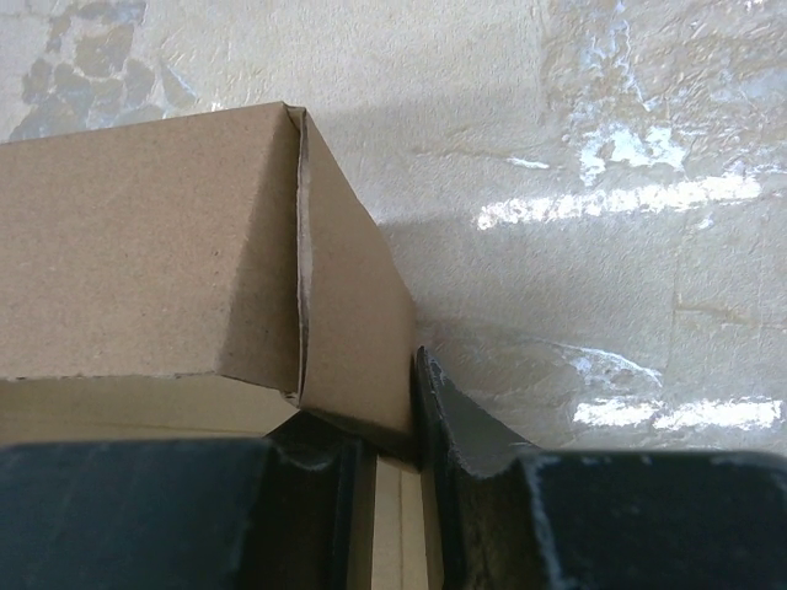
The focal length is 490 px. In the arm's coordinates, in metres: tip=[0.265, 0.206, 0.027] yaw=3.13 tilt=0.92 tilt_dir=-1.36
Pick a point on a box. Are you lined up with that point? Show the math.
Box: at (194, 261)
Going straight down, the gripper lands at: (398, 360)
Error right in the picture ≈ -0.008 m
Error up in the picture ≈ 0.023 m
Picture right, in the arm's axes = (cos(yaw), sin(yaw)) = (cos(3.13), sin(3.13)) = (-1.000, 0.012)
Picture up, in the arm's axes = (-sin(yaw), cos(yaw)) = (-0.012, -1.000)
Move = error right × picture right + error up × picture up = -0.008 × (-1.000, 0.012) + 0.023 × (-0.012, -1.000) = (0.008, -0.023) m
Goal = tip + move = (0.265, 0.206) + (0.008, -0.023) = (0.273, 0.183) m
Distance to move = √(0.008² + (-0.023)²) = 0.024 m
Lined up (within 0.02 m)? 0.024 ≥ 0.02, so no
